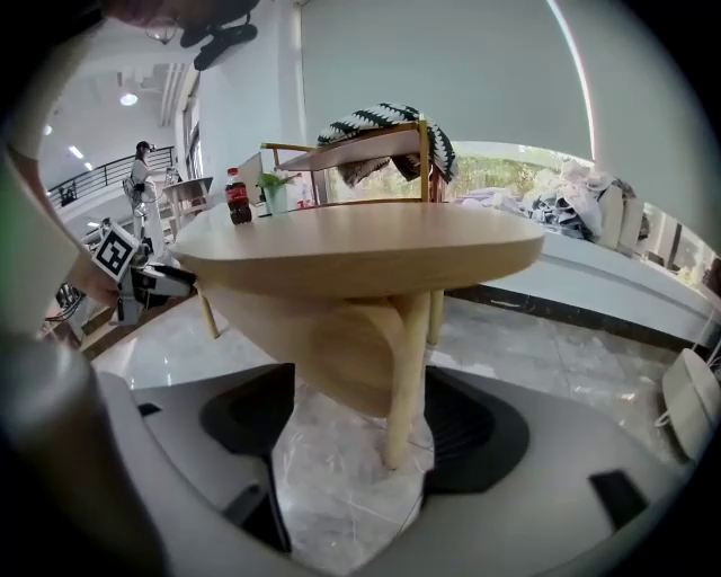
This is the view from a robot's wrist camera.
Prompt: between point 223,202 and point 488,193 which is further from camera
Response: Point 223,202

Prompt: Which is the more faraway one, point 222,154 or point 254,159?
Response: Point 222,154

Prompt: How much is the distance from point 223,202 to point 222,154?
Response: 0.60 m

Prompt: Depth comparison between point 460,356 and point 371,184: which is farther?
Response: Point 371,184

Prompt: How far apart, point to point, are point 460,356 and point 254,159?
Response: 1.94 m

